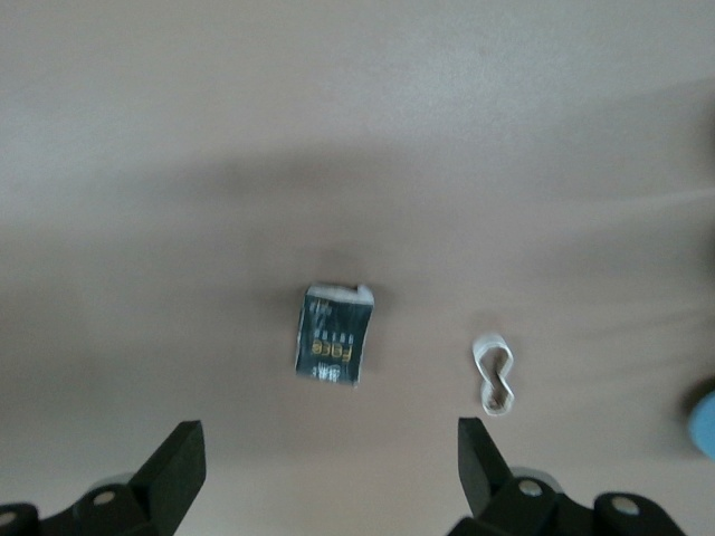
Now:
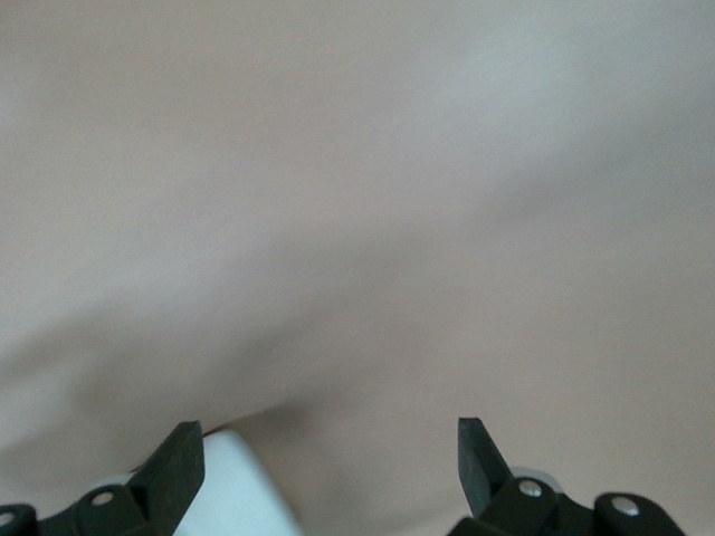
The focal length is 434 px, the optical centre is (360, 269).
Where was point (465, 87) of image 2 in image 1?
[134, 115]
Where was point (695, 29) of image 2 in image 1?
[336, 156]
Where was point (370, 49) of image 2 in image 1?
[52, 36]
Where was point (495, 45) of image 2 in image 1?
[170, 89]
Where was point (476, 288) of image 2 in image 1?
[109, 294]
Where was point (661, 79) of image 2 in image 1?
[302, 185]
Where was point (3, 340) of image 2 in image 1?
out of view
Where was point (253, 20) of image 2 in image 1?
out of view
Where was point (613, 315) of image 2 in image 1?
[220, 360]
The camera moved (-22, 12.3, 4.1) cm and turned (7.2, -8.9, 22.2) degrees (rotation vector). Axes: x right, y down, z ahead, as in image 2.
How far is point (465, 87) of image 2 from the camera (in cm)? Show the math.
In image 1: (134, 115)
Lens distortion: small
Without the rotation = (134, 115) rotated by (-7.2, 8.9, -22.2) degrees = (190, 256)
Shift in x = 190 − 465 = -275 px
Pixels from centre = 190 − 360 = -170 px
Depth = (focal length × move right − pixels from centre × move ahead) ÷ shift = (434 × (-22) − (-170) × 4.1) ÷ (-275) = (-9548 − (-697)) ÷ (-275) = -8851 ÷ (-275) = 32.2 cm
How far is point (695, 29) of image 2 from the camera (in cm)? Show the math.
In image 1: (336, 156)
Lens distortion: small
Without the rotation = (336, 156) rotated by (-7.2, 8.9, -22.2) degrees = (372, 216)
Shift in x = 372 − 695 = -323 px
Pixels from centre = 372 − 360 = 12 px
Depth = (focal length × move right − pixels from centre × move ahead) ÷ shift = (434 × (-22) − 12 × 4.1) ÷ (-323) = (-9548 − 49.2) ÷ (-323) = -9597.2 ÷ (-323) = 29.7 cm
